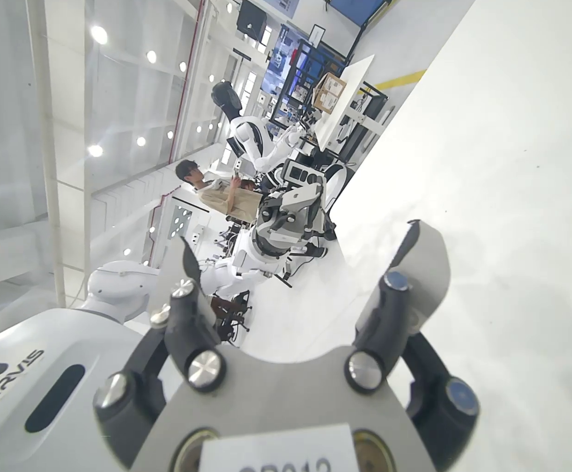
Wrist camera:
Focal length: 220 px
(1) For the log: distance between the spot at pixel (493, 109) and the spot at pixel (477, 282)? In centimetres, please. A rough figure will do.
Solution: That's roughly 23 cm.
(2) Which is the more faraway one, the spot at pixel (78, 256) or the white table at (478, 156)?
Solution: The spot at pixel (78, 256), I'd say.
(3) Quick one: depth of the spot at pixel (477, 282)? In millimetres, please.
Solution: Maybe 211 mm.
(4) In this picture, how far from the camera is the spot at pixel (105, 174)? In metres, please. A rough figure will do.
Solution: The camera is 3.91 m from the spot at pixel (105, 174).
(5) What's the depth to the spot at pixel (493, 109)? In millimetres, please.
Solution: Looks like 258 mm.
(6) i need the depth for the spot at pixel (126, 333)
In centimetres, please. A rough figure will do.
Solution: 39 cm, roughly.
